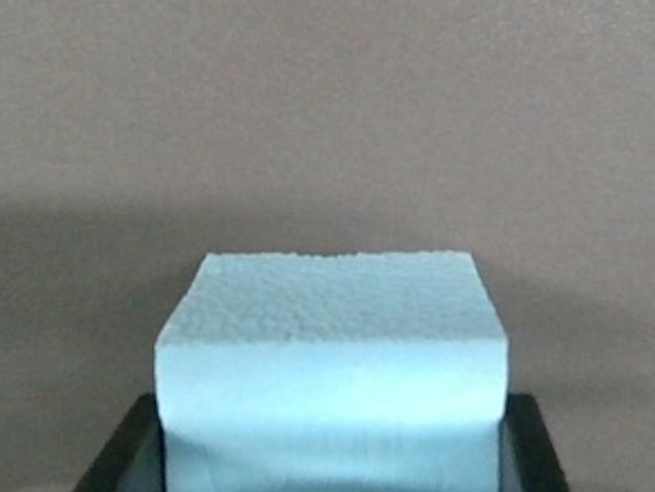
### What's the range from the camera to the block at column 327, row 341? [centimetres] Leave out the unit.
14.8

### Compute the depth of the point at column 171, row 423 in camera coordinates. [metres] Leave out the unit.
0.151

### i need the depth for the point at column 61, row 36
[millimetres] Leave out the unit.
191

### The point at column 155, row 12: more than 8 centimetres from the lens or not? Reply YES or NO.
YES

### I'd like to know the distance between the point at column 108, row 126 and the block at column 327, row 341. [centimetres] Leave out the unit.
8.1

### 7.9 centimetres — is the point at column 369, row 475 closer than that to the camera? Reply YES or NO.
NO

